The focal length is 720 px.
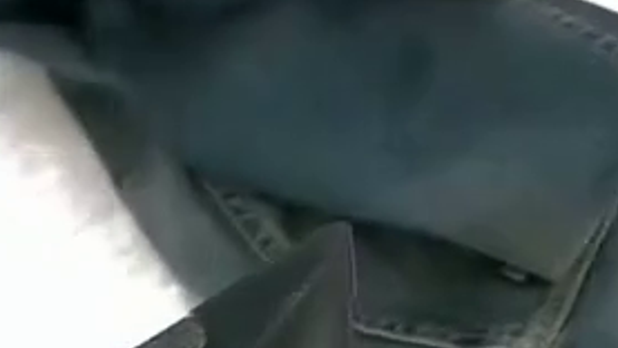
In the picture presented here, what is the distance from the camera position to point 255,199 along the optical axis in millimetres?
332

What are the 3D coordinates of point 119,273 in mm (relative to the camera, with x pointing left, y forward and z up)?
(81, 340, -43)

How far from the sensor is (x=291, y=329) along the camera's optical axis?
0.078 metres

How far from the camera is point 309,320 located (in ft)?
0.276

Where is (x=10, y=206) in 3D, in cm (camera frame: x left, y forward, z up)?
(12.7, 34.2, -1.3)

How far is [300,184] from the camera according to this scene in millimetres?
323

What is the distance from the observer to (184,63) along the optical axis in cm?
34.2

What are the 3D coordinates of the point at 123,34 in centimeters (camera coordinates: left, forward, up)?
(8.3, 35.0, 6.5)

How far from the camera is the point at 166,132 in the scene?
33.8 centimetres

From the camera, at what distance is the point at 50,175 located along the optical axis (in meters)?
0.353

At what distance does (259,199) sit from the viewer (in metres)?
0.332

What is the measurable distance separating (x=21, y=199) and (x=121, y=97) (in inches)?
2.42

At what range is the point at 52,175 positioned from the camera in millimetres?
353
